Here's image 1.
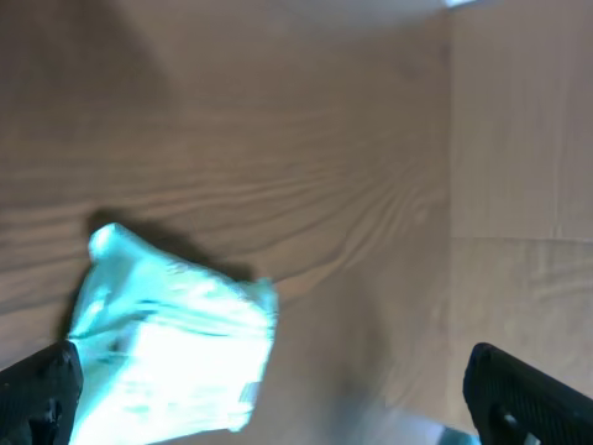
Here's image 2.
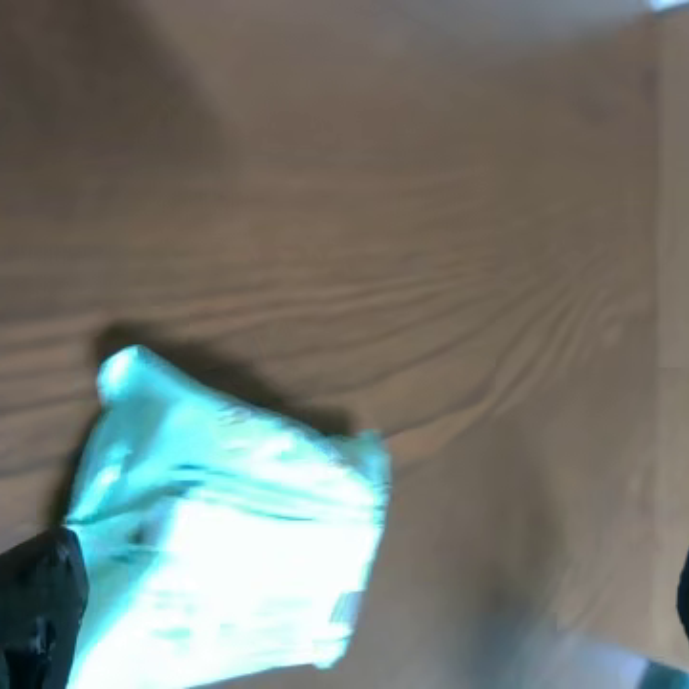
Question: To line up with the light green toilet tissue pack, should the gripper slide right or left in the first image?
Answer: left

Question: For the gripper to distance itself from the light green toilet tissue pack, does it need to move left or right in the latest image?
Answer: right

